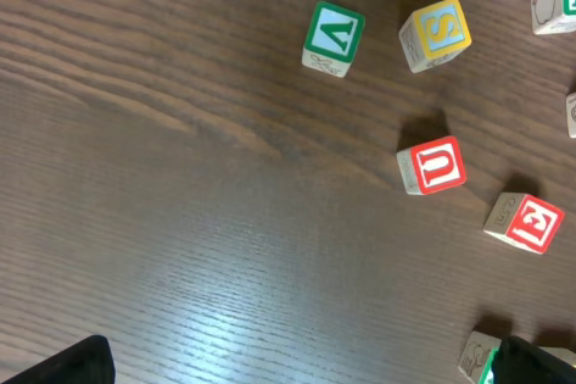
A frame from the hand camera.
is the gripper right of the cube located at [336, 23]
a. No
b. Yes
a
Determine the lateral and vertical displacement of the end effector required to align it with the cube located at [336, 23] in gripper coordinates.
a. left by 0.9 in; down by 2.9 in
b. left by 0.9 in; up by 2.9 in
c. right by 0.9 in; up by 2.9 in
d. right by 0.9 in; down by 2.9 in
c
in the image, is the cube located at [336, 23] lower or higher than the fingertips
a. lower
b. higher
b
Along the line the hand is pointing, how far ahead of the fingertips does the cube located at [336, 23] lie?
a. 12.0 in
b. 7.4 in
b
